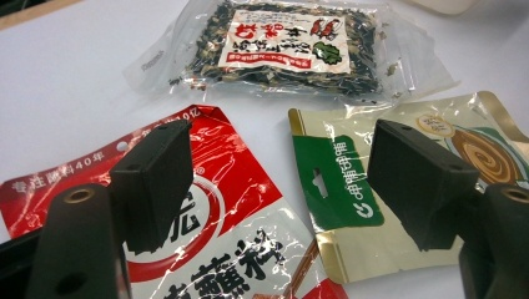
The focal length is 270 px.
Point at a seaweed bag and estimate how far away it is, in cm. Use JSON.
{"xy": [334, 50], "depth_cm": 25.8}
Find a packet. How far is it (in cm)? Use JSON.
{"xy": [237, 252], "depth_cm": 16.7}
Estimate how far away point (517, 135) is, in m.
0.219
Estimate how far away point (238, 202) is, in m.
0.187
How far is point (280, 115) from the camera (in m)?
0.234
